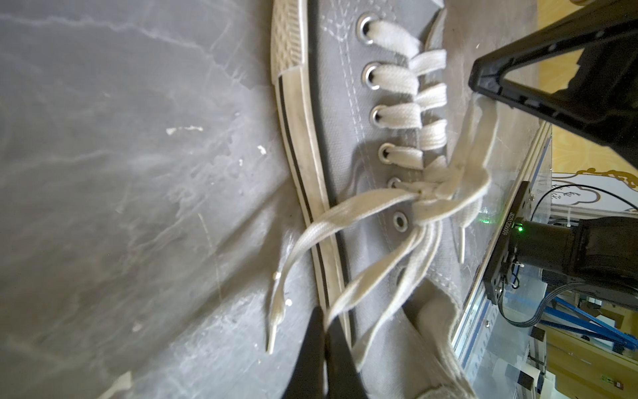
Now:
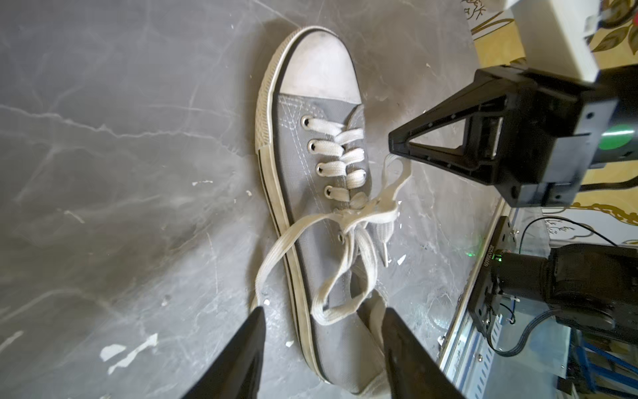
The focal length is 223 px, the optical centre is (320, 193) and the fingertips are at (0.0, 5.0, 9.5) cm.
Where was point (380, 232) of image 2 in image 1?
[462, 214]
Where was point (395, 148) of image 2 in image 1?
[482, 83]
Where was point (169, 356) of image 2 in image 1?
[154, 396]
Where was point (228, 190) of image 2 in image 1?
[229, 144]
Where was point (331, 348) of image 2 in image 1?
[374, 357]
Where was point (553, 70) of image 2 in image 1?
out of view
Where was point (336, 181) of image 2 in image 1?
[404, 137]
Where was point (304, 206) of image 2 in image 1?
[351, 175]
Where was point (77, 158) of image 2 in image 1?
out of view
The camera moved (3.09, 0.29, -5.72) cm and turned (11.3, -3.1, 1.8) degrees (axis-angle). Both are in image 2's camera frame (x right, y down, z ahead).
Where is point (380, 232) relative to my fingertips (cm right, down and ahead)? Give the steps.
Same point in image 1: (462, 214)
Lens distortion: small
Without the rotation = (462, 214) rotated by (-11.3, 3.1, -1.8) degrees = (487, 256)
Shift in x = 487 - 380 = 107 px
Pixels from centre = 487 - 320 = 167 px
Depth = (focal length * move right - pixels from centre * move ahead) / shift = (223 * 3.09 - 167 * (-5.72)) / 107 = (689.07 - (-955.24)) / 107 = 1644.31 / 107 = 15.4 cm
Right of the camera ≈ 4.1 cm
Down from the camera ≈ 2.5 cm
Offset = (right, down, depth) - fingertips = (4.1, 2.5, 15.4) - (0.0, 5.0, 9.5) = (4.1, -2.5, 5.9) cm
Would the fingertips close on that exact spot? no
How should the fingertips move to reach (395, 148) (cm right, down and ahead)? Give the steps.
Same point in image 1: (482, 83)
Lens distortion: small
Without the rotation = (482, 83) rotated by (-11.3, 3.1, -1.8) degrees = (485, 125)
Shift in x = 485 - 395 = 90 px
Pixels from centre = 485 - 320 = 165 px
Depth = (focal length * move right - pixels from centre * move ahead) / shift = (223 * 3.09 - 165 * (-5.72)) / 90 = (689.07 - (-943.8)) / 90 = 1632.87 / 90 = 18.1 cm
Right of the camera ≈ 6.1 cm
Down from the camera ≈ -3.4 cm
Offset = (right, down, depth) - fingertips = (6.1, -3.4, 18.1) - (0.0, 5.0, 9.5) = (6.1, -8.4, 8.6) cm
Would the fingertips close on that exact spot? no
